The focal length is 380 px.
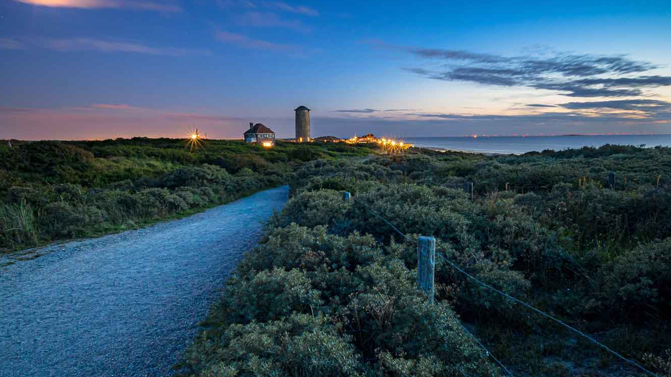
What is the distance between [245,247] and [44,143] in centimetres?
2594

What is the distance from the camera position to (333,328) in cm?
388

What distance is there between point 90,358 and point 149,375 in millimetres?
955

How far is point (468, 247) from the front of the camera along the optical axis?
21.8ft

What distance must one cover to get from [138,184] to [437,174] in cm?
1748

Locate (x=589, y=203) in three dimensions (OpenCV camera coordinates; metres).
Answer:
(6.52, 0.40, 9.63)

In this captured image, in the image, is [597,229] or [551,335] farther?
[597,229]

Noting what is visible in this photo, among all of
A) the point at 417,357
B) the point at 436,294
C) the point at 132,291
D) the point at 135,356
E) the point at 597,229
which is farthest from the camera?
the point at 597,229

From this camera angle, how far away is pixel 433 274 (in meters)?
4.50

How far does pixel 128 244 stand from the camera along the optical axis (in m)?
10.0

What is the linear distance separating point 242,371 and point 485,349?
7.78 ft

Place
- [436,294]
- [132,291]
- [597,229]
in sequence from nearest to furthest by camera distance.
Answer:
[436,294], [132,291], [597,229]

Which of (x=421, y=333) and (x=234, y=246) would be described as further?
(x=234, y=246)

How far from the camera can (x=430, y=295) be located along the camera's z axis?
4.45m

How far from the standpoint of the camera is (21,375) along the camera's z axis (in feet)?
14.2

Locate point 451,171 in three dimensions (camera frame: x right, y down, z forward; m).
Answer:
(6.73, -0.97, 21.93)

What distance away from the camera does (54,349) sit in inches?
189

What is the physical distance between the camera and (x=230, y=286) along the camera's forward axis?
18.0 feet

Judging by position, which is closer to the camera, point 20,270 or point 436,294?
point 436,294

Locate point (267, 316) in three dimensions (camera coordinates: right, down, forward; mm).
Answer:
(-824, 1569, 4662)

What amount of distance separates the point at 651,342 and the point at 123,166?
3077cm

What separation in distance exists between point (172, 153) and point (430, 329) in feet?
128

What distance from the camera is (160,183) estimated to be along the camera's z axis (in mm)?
21568
